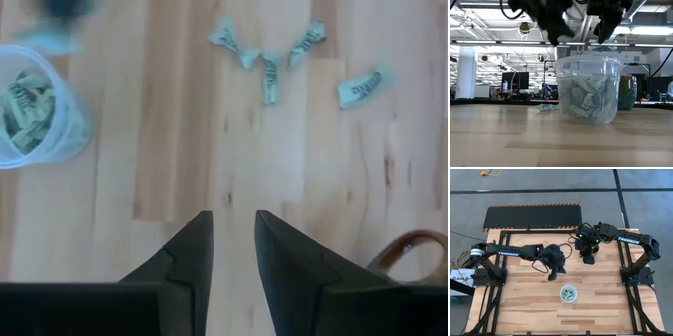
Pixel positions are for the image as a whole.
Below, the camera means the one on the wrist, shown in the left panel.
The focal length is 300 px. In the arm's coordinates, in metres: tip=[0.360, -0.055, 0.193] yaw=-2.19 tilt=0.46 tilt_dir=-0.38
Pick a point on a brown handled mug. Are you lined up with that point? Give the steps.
Brown handled mug: at (418, 259)
Where the gripper would land: (237, 204)
Offset right in the picture ≈ 0.175 m
Offset up in the picture ≈ -0.051 m
Picture right, in the arm's axes = (cos(yaw), sin(yaw)) = (cos(-2.19), sin(-2.19)) = (-0.580, -0.814)
Picture up, in the arm's axes = (-sin(yaw), cos(yaw)) = (0.814, -0.580)
Move = offset right × picture right + offset up × picture up = 0.175 × (-0.580, -0.814) + (-0.051) × (0.814, -0.580) = (-0.143, -0.113) m
New position = tip + move = (0.360, -0.055) + (-0.143, -0.113) = (0.217, -0.168) m
Distance to move = √((-0.143)² + (-0.113)²) = 0.182 m
Lined up (within 0.02 m)? 0.182 ≥ 0.02, so no
